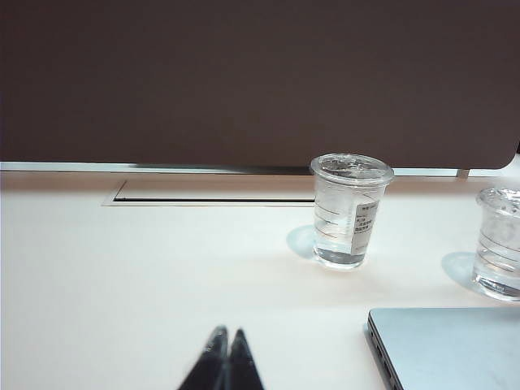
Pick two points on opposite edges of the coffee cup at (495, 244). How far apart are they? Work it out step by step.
Actual size ≈ 13.0 cm
Opposite edges: (495, 186), (495, 298)
Apparent size = 298 − 186 = 112 px
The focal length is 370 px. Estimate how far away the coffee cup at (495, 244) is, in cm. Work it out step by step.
Depth = focal length × actual size / apparent size = 370 × 13.0 / 112 = 42.9 cm
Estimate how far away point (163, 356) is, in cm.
32.4
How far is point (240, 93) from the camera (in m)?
0.676
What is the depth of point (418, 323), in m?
0.345
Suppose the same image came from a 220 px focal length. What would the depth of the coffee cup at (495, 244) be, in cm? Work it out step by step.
Depth = focal length × actual size / apparent size = 220 × 13.0 / 112 = 25.5 cm
